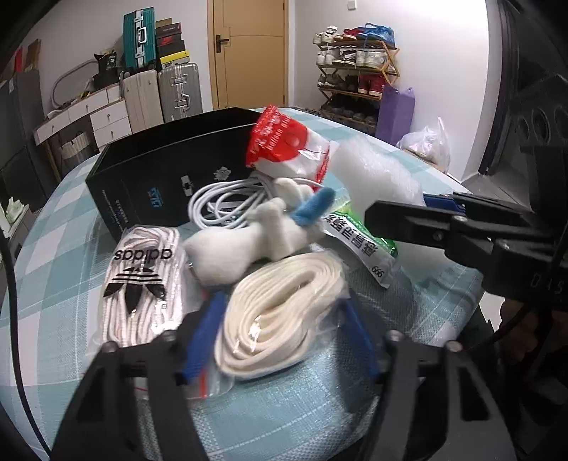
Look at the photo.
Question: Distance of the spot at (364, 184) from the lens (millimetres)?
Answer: 103 mm

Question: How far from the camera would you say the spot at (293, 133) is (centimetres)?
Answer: 14.6 cm

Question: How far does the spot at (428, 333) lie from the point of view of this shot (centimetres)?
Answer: 10.2 cm

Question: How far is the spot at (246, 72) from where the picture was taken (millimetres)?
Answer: 1890 mm

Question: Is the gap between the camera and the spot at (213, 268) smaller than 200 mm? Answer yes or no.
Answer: Yes

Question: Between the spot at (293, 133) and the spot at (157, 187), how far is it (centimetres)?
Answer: 11.2 cm

